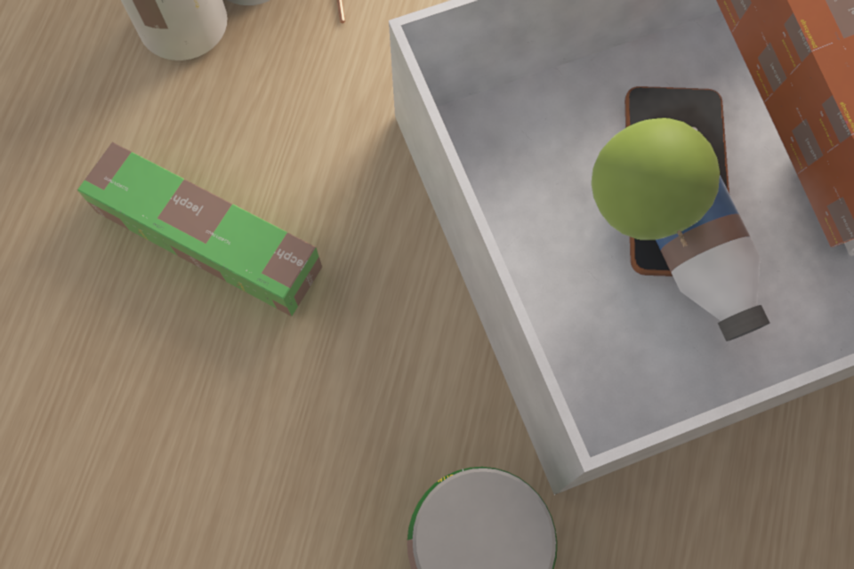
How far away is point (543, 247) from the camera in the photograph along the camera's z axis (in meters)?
0.642

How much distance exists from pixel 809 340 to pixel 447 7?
333 millimetres

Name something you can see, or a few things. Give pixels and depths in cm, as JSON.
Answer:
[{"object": "box", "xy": [202, 228], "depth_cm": 60.5}]

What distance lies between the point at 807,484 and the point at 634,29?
35.0cm

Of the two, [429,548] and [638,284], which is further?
[638,284]

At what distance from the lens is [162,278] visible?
0.637 m

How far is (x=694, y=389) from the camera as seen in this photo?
0.609 metres

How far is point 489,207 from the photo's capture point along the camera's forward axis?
65.2 centimetres

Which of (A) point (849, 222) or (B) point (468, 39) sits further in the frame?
(B) point (468, 39)

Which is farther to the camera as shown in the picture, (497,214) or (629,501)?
(497,214)

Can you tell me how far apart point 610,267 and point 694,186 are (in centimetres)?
12.7

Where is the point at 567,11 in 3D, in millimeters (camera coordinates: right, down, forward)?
(98, -189, 623)

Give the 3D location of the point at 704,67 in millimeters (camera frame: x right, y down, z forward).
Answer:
(213, -167, 690)

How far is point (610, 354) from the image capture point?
0.617 m

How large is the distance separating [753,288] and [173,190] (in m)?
0.391

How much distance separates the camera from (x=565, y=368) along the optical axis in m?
0.613

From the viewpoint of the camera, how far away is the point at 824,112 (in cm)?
51.6

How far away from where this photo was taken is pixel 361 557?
0.576 meters
